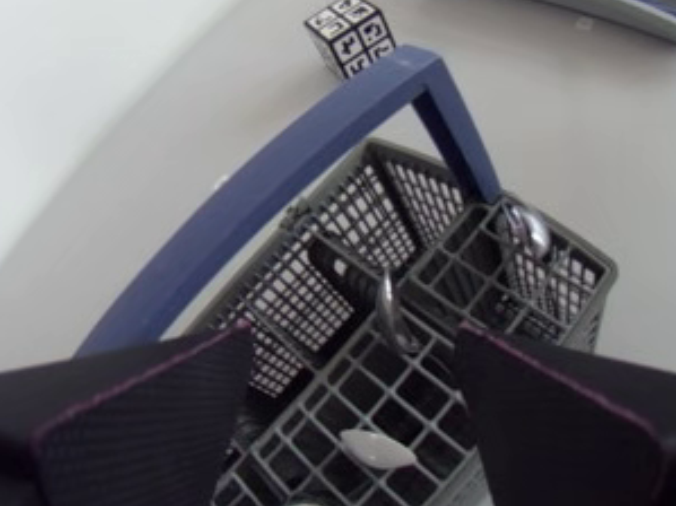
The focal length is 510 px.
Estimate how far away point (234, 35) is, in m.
0.657
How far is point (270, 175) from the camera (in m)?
0.137
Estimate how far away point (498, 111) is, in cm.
40.6
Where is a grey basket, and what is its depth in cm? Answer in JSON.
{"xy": [385, 215], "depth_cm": 30.3}
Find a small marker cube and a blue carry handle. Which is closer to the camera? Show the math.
Small marker cube: at (349, 32), depth: about 45.0 cm
Blue carry handle: at (410, 77), depth: about 15.1 cm
Compare the depths: 15.1 < 45.0
Closer to the camera: blue carry handle
